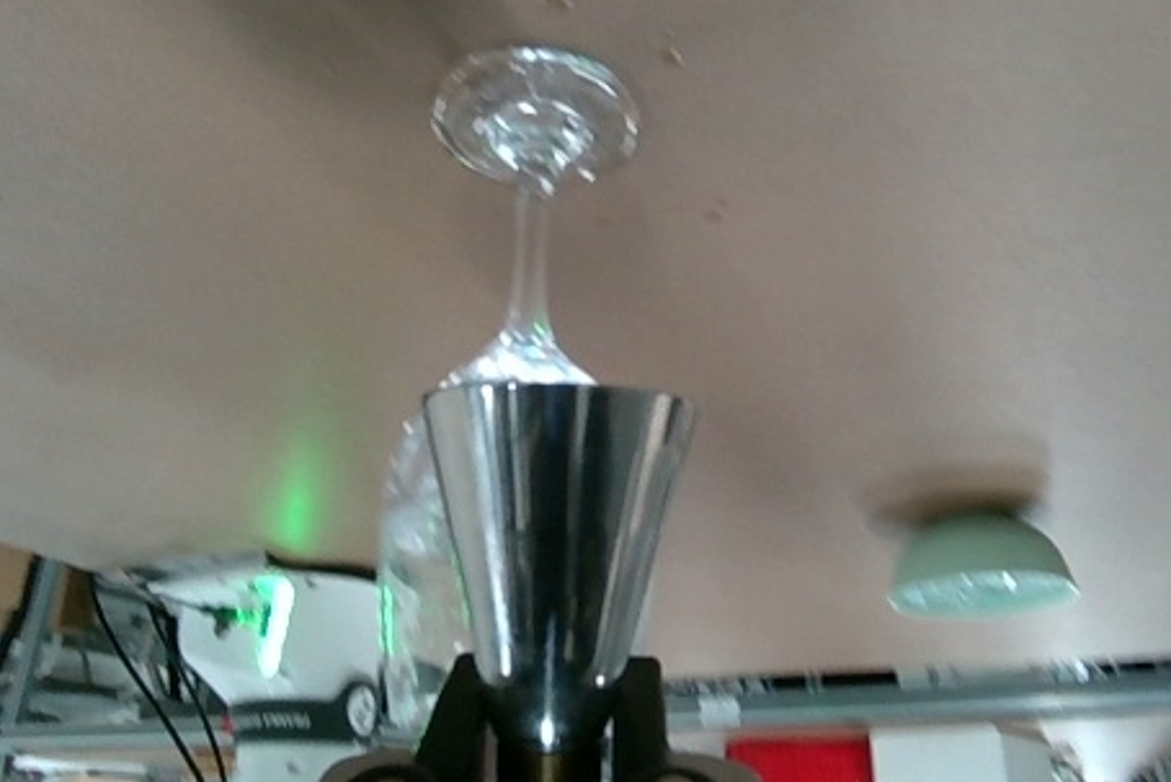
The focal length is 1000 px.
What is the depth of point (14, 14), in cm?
29.7
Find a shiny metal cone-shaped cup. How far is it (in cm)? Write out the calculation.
Position in the image: (553, 473)
Edge pixels: (548, 750), (560, 386)
Apparent span = √((560 - 548)² + (750 - 386)²) = 364 px
Actual span ≈ 4.9 cm
Depth = focal length · actual span / apparent span = 1000 · 4.9 / 364 = 13.5 cm
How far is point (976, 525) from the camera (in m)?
0.727
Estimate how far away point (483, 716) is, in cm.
14.4
